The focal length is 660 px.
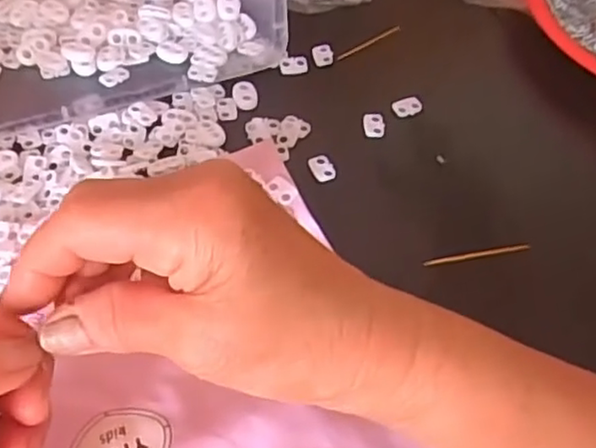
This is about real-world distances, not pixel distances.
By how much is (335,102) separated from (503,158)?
11.2 centimetres

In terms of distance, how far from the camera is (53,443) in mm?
291

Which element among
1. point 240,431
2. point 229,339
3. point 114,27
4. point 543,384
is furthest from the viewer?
point 114,27

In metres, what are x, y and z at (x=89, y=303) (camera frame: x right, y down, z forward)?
(-0.071, 0.027, 0.224)

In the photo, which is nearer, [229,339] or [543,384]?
[229,339]

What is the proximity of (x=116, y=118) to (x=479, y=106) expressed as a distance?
0.763 ft

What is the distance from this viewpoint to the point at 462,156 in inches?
16.19

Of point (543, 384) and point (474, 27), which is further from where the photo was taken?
point (474, 27)

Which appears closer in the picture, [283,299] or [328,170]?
[283,299]

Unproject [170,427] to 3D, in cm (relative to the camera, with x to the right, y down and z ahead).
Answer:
(-5.5, 8.9, 28.7)

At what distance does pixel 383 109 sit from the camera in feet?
1.411

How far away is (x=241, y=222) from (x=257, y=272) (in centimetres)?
1.6

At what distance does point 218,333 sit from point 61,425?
143 mm

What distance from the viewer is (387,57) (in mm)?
461

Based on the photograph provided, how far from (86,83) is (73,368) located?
0.630ft

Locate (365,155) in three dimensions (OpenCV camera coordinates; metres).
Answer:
(0.042, -0.042, 0.408)

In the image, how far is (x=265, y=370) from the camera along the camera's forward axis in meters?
0.207

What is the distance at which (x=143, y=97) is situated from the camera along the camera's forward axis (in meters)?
0.416

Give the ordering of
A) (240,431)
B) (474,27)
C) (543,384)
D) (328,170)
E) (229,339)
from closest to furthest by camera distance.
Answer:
(229,339) → (543,384) → (240,431) → (328,170) → (474,27)

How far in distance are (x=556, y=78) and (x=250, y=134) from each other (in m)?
0.217

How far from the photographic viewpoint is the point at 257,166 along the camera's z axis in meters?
0.386

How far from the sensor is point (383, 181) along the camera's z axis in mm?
398

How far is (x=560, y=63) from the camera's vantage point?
1.500ft
